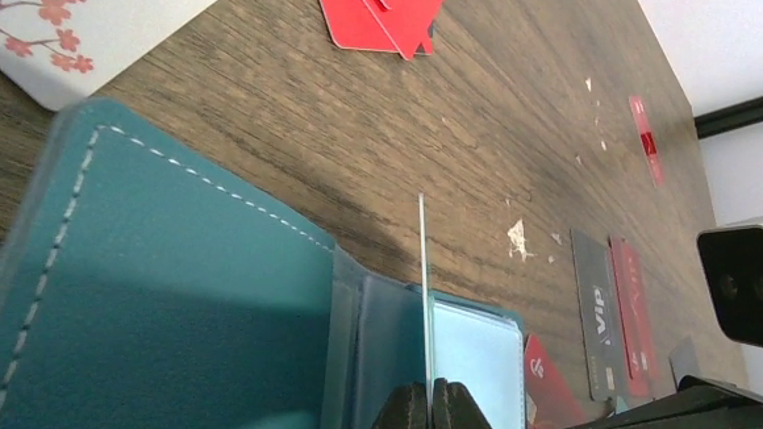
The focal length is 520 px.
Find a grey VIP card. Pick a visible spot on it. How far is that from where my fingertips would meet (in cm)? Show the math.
Where the fingertips would meet: at (429, 414), depth ≈ 9.5 cm
Grey VIP card: at (595, 271), depth ≈ 28.0 cm
Ahead = object depth − fingertip depth = 28.0 − 9.5 = 18.5 cm
Right of the fingertips ≈ 9.1 cm
Down from the fingertips ≈ -1.0 cm
Straight-line distance = √(ahead² + right² + down²) = √(18.5² + 9.1² + (-1.0)²) = 20.6 cm
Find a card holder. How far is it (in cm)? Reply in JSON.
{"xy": [179, 313], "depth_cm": 7.7}
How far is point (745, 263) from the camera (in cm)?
17.0
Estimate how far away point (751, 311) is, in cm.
17.3
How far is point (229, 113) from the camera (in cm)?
11.3
